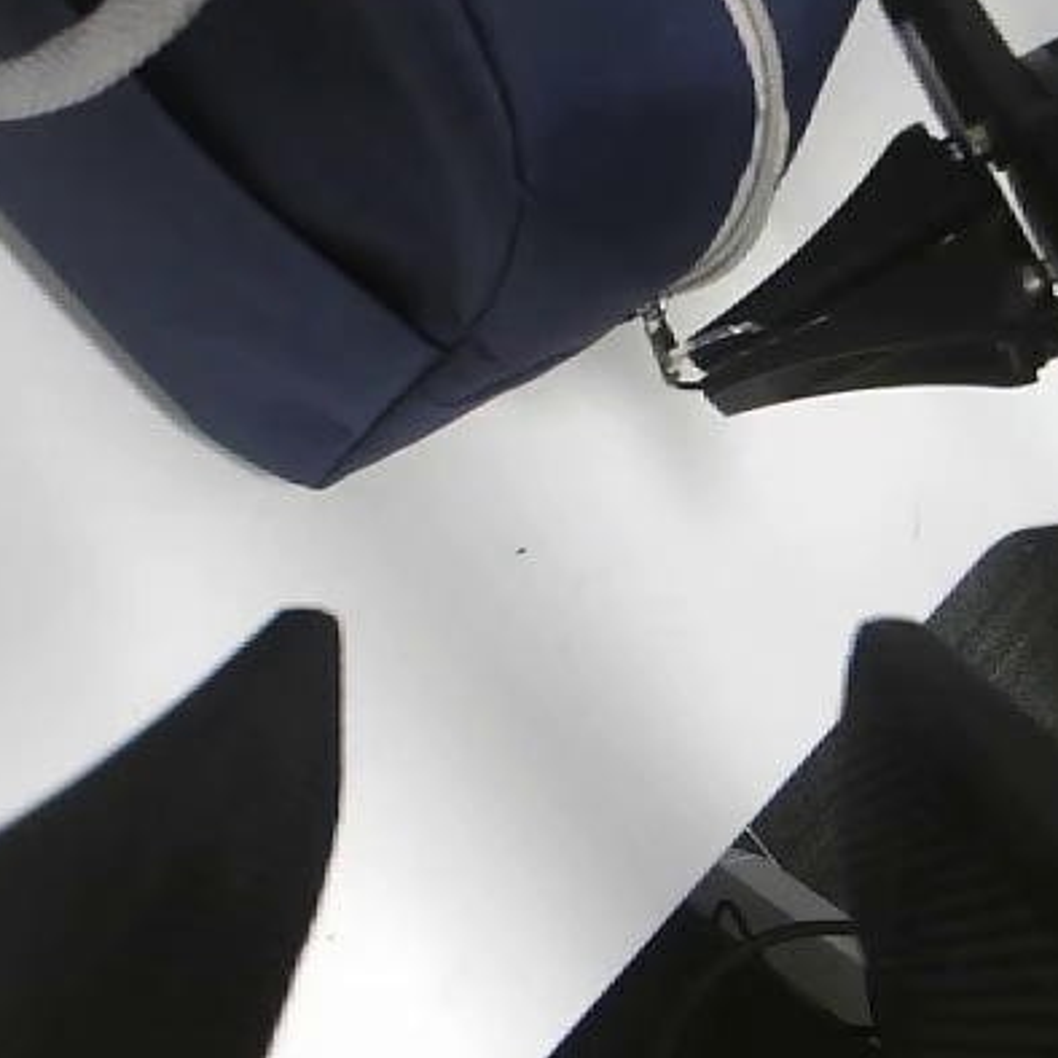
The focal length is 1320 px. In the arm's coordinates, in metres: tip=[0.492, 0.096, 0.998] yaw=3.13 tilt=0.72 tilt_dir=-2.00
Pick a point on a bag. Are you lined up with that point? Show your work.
Bag: at (546, 108)
Spot straight below the gripper: (283, 757)
Gap right in the image ≈ 0.005 m
Gap up in the image ≈ 0.084 m
Image right, in the arm's axes = (cos(yaw), sin(yaw)) = (cos(3.13), sin(3.13)) = (-1.000, 0.012)
Image up, in the arm's axes = (-sin(yaw), cos(yaw)) = (-0.012, -1.000)
Move = gap right · image right + gap up · image up = 0.005 · (-1.000, 0.012) + 0.084 · (-0.012, -1.000) = (-0.006, -0.084) m
Goal = tip + move = (0.492, 0.096) + (-0.006, -0.084) = (0.486, 0.012) m
Distance to move = √((-0.006)² + (-0.084)²) = 0.084 m
Lined up (within 0.02 m)? 0.084 ≥ 0.02, so no
